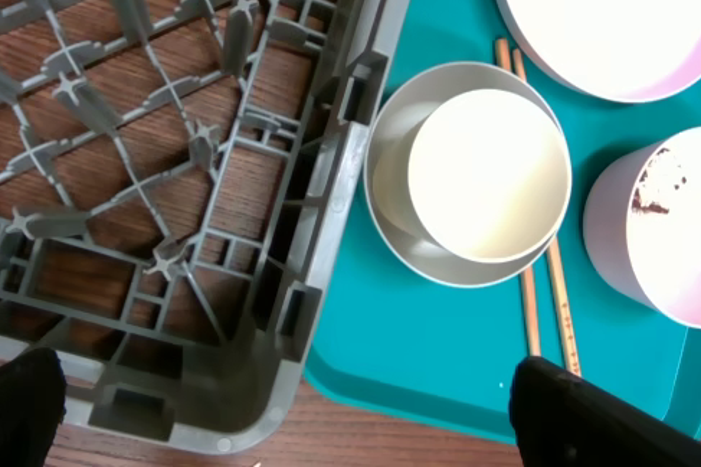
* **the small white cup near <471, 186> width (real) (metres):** 0.08
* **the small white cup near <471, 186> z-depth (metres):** 0.21
